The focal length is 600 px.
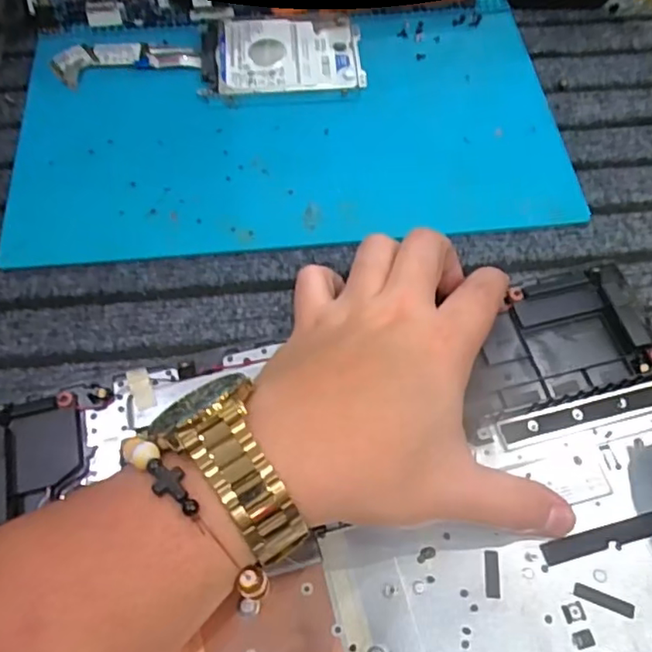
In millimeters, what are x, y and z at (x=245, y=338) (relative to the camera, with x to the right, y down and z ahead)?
(-44, 7, 327)

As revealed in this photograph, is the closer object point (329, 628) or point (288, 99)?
point (329, 628)

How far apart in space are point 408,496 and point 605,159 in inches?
10.95

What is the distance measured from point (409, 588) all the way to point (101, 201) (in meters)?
0.280

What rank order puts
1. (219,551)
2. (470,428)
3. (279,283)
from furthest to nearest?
(279,283), (470,428), (219,551)

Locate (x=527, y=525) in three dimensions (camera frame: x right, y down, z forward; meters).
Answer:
(0.087, 0.086, 0.261)

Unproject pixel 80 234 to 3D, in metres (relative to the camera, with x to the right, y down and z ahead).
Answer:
(-0.146, -0.055, 0.358)

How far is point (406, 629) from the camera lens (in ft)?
0.839

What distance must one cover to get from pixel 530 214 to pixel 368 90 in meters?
0.140

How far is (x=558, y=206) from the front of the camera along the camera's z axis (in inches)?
14.58

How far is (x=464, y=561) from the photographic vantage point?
27.0 centimetres

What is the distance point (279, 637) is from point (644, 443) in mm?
196

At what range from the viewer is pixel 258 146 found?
0.391 meters

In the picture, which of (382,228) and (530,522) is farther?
(382,228)

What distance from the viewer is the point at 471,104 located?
40.9cm

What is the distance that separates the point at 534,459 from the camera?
0.293 meters

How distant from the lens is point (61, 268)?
35.1 centimetres

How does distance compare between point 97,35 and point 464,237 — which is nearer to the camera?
point 464,237

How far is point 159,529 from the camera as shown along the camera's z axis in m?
0.198

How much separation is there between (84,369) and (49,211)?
112 mm

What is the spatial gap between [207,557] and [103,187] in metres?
0.261

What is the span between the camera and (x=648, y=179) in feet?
1.260

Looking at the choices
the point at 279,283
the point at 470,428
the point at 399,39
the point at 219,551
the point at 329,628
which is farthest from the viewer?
the point at 399,39
